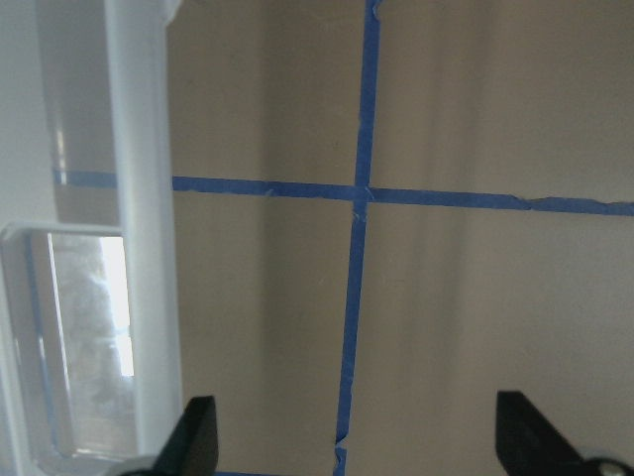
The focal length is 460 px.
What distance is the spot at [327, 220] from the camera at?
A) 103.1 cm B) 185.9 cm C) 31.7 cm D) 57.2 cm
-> C) 31.7 cm
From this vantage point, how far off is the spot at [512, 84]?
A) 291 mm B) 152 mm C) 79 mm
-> A) 291 mm
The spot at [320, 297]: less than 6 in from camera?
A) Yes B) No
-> B) No
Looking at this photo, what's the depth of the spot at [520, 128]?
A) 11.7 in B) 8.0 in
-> A) 11.7 in
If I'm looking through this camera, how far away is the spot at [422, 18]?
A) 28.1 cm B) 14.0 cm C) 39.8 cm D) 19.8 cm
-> A) 28.1 cm
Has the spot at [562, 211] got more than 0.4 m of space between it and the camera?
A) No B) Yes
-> A) No
